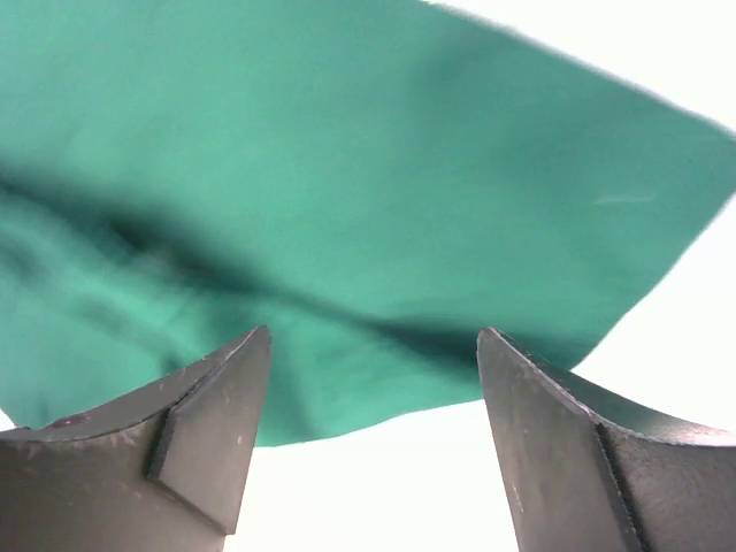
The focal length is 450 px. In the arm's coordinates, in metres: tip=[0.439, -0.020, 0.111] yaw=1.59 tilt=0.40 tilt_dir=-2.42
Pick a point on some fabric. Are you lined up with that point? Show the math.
Fabric: at (384, 178)
Going straight down, the gripper lands at: (426, 217)
Gap right in the picture ≈ -0.022 m
Gap up in the picture ≈ 0.017 m
Picture right, in the arm's axes = (cos(yaw), sin(yaw)) = (cos(1.59), sin(1.59)) = (-0.019, 1.000)
Picture up, in the arm's axes = (-sin(yaw), cos(yaw)) = (-1.000, -0.019)
Move = gap right × picture right + gap up × picture up = -0.022 × (-0.019, 1.000) + 0.017 × (-1.000, -0.019) = (-0.017, -0.022) m
Goal = tip + move = (0.439, -0.020) + (-0.017, -0.022) = (0.422, -0.042) m
Length of the move = √((-0.017)² + (-0.022)²) = 0.028 m
Lined up (within 0.02 m)? 0.028 ≥ 0.02, so no
